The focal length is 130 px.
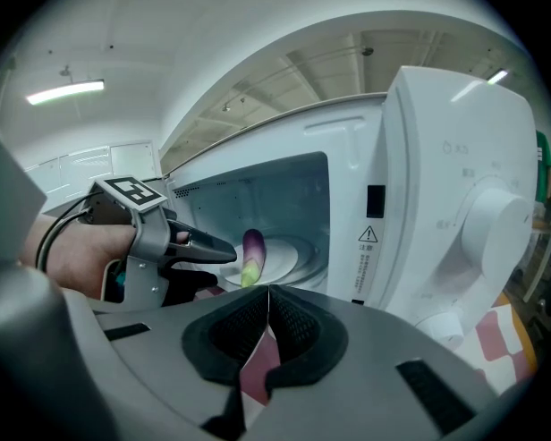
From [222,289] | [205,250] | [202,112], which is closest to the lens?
[205,250]

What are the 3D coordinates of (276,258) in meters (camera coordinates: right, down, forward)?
(0.003, 0.077, 0.264)

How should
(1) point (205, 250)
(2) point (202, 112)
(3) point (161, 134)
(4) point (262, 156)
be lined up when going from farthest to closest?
(3) point (161, 134) > (2) point (202, 112) > (1) point (205, 250) > (4) point (262, 156)

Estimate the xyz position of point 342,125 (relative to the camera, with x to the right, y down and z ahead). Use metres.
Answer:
(0.045, -0.063, 0.073)

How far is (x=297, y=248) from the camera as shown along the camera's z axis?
11.53 inches

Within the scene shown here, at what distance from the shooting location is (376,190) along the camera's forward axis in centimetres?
7.7

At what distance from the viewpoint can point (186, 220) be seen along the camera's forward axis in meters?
0.26

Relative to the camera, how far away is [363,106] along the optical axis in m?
0.06

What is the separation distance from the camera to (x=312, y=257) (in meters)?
0.26

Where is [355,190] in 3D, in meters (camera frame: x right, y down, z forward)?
(0.055, -0.021, 0.084)

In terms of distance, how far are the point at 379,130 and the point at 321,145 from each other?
0.04m

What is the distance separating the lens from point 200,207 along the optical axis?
1.002 ft

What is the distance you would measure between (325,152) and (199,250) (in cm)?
16.7

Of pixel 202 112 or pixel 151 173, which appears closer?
pixel 202 112

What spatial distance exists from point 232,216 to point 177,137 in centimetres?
275.3

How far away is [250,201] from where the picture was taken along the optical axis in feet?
1.46

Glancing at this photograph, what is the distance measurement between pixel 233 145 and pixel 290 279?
0.672ft

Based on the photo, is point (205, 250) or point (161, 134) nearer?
point (205, 250)

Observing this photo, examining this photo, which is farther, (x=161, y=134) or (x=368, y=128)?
(x=161, y=134)

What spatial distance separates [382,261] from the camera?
0.09 metres

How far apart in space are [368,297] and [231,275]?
0.22 metres

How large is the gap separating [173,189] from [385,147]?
304 mm

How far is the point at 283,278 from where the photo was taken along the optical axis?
0.704 ft
